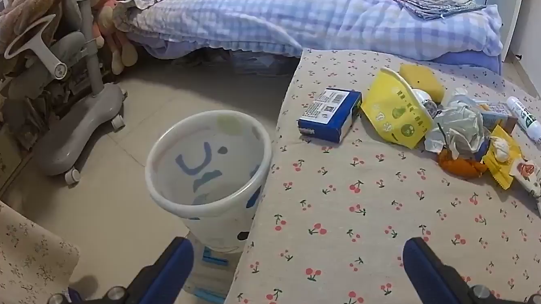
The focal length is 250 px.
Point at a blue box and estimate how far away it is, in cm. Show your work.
Position in the image: (331, 115)
Edges: (308, 106), (354, 119)
Span in the image = √((354 - 308)² + (119 - 106)²) = 48 px
Physical span ≈ 6.4 cm
Depth = focal length × physical span / span in the image = 250 × 6.4 / 48 = 33.3 cm
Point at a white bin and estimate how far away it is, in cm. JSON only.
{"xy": [207, 169], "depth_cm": 45.4}
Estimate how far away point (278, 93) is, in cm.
95.9
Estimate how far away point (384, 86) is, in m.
0.305
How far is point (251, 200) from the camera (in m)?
0.299
